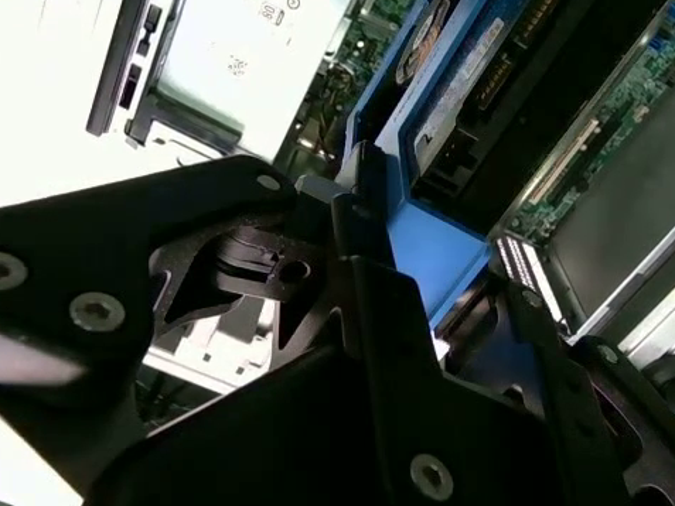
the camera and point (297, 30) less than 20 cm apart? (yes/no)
No
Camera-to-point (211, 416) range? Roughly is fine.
Roughly 7 cm
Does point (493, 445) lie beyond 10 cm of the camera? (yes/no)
No
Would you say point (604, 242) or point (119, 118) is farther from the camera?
Point (604, 242)
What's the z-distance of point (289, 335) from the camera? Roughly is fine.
Roughly 11 cm
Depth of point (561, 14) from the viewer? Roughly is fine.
Roughly 11 cm
